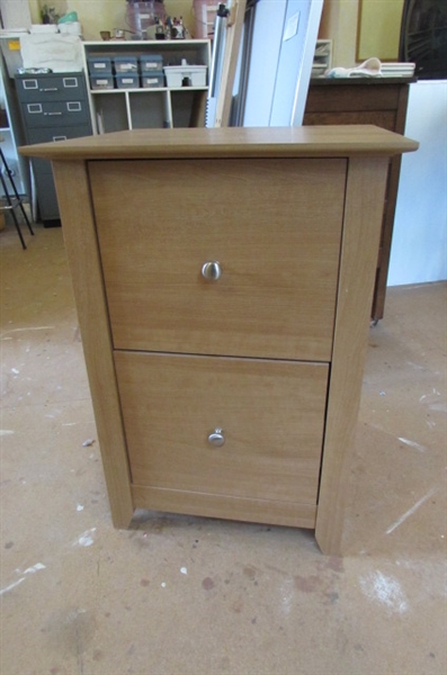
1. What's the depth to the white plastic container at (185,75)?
The white plastic container at (185,75) sits about 394.3cm away.
